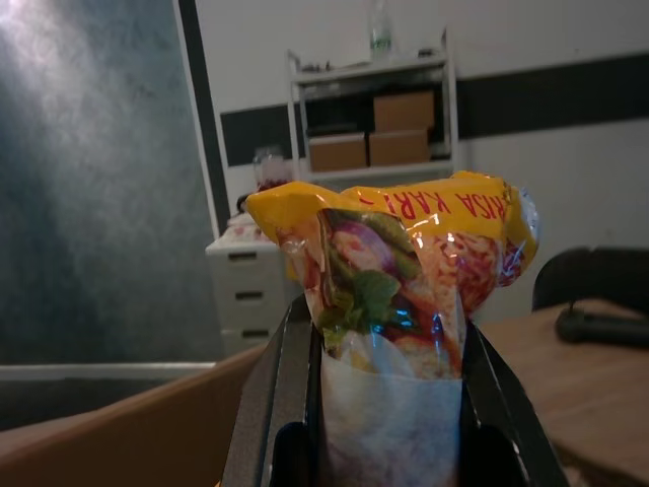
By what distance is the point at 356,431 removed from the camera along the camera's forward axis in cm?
6.6

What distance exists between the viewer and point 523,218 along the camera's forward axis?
89 mm

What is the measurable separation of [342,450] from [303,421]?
11mm

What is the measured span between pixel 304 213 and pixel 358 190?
0.011 metres

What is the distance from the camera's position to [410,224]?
71 mm

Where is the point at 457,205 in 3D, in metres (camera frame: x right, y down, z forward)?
(0.024, -0.007, 0.077)

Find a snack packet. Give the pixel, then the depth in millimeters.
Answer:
(395,275), 65 millimeters

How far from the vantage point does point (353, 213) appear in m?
0.068

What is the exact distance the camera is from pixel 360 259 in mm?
66

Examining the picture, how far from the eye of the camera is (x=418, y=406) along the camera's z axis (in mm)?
66

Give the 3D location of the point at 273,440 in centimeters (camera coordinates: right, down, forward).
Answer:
(-0.8, 2.9, 6.0)

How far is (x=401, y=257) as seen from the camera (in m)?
0.066

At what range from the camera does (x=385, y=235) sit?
0.222 feet

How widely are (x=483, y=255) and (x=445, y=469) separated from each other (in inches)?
1.41

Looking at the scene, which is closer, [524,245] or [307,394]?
[307,394]

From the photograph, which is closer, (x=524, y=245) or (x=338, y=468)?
(x=338, y=468)
